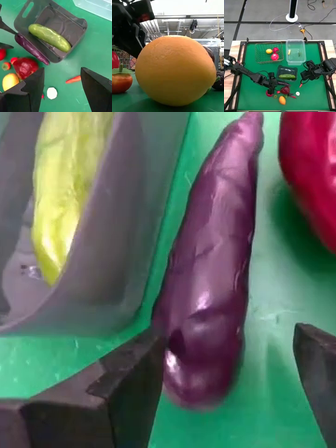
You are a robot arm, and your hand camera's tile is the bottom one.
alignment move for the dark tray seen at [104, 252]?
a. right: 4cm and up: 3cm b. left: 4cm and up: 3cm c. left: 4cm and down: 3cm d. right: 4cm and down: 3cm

b. left: 4cm and up: 3cm

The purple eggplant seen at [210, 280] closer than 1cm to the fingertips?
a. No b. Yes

a. No

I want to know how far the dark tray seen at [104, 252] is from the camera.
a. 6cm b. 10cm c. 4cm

b. 10cm

